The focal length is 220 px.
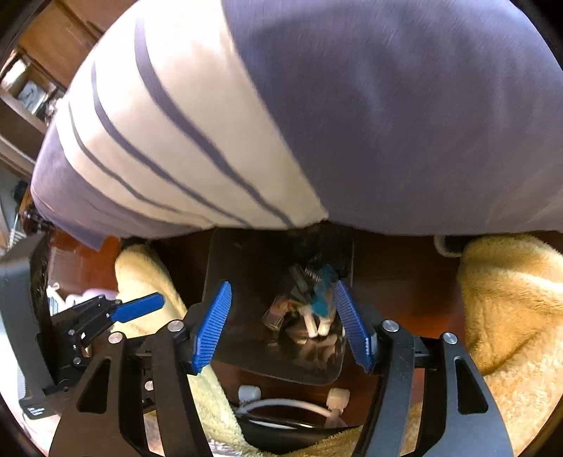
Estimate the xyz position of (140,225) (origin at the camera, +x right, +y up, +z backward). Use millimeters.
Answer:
(-205, 9, -268)

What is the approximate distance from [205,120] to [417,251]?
468 mm

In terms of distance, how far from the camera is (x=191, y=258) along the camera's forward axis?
0.552m

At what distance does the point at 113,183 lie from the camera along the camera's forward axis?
0.153 metres

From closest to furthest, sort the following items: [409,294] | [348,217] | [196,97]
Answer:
1. [196,97]
2. [348,217]
3. [409,294]

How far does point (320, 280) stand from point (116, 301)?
1.175 ft

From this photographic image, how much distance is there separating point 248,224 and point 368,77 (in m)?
0.208

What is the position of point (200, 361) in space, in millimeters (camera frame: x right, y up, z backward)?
(-30, -49, -66)

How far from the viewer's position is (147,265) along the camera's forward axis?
46.1cm

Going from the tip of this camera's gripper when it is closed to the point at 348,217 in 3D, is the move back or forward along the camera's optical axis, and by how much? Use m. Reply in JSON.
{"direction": "forward", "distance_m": 0.079}

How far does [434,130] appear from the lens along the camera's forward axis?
0.070 m

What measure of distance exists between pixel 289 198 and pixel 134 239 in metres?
0.584

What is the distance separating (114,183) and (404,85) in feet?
0.722

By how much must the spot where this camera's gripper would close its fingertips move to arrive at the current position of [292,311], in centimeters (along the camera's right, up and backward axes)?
(2.3, -13.7, -31.5)

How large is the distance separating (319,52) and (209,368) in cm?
41.7

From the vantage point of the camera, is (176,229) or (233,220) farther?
(176,229)

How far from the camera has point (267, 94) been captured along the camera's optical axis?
3.01 inches

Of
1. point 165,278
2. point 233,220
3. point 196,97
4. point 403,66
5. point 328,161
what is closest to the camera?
point 403,66

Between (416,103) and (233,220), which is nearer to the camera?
(416,103)

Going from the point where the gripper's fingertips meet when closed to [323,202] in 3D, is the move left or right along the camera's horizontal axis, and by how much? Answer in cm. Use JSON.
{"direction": "right", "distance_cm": 3.5}

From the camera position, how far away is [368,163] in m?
0.104

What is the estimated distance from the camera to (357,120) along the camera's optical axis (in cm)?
7.9

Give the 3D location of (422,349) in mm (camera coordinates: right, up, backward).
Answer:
(55, -46, -63)

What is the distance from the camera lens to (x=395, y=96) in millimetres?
64

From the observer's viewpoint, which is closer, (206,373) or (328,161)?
(328,161)

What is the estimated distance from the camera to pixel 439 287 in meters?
0.368

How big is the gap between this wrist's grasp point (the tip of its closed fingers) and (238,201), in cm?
9.3
